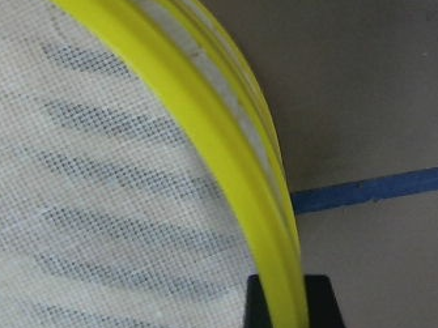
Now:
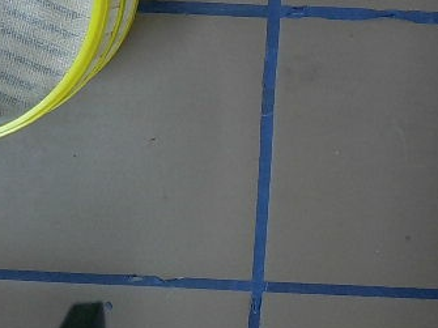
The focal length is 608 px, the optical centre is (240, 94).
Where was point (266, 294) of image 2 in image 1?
out of view
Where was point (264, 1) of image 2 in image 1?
out of view
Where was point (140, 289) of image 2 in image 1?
out of view
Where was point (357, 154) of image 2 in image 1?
out of view
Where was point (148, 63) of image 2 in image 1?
hidden
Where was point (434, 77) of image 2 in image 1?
out of view
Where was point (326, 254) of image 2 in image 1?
out of view
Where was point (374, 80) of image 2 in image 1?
out of view
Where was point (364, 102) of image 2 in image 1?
out of view
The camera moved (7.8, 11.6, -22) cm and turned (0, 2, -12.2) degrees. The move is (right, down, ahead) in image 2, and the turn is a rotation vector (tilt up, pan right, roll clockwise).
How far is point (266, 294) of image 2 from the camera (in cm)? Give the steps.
In image 1: out of view, so can't triangulate
Depth by eye ≈ 52.7 cm
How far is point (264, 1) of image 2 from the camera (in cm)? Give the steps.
In image 1: out of view, so can't triangulate
Depth by eye ≈ 47.4 cm
